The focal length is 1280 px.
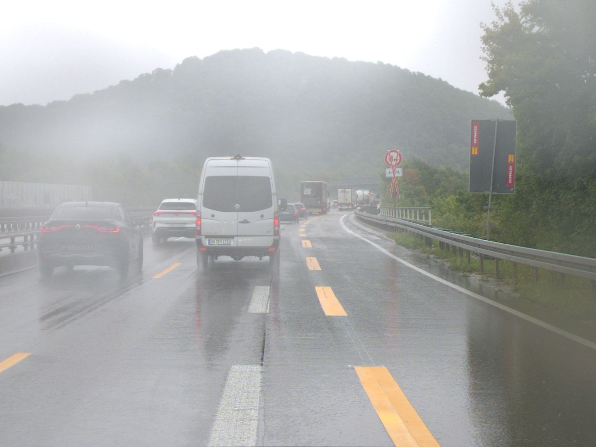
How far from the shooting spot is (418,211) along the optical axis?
54.1 metres

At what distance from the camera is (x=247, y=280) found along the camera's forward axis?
28903mm

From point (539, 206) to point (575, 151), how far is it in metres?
6.79

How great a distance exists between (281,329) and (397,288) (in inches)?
1017

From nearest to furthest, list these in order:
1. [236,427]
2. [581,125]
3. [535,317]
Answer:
1. [236,427]
2. [535,317]
3. [581,125]

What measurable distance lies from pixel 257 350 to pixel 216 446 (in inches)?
805

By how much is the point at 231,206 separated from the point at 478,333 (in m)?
26.5

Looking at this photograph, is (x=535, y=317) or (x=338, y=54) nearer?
(x=535, y=317)

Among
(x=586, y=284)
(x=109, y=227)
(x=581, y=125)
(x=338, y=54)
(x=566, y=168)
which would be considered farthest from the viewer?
(x=338, y=54)

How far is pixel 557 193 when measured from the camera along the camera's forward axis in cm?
3917

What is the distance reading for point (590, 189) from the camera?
37.5m

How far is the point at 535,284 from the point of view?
77.3 feet

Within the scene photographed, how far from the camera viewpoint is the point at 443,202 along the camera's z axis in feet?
177

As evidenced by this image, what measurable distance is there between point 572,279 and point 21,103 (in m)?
36.0

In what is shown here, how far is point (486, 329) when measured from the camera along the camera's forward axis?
53487 millimetres

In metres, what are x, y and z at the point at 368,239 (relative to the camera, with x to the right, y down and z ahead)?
(3.02, 0.66, 54.38)

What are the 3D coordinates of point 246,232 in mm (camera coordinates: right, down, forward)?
(-1163, 205, 28850)

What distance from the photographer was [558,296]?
775 inches

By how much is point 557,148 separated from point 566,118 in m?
3.36

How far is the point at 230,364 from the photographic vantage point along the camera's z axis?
2879cm

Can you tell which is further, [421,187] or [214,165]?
[421,187]

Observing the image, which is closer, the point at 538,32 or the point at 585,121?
the point at 585,121

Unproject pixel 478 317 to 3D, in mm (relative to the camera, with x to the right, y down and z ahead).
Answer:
(7565, 3921, 53537)
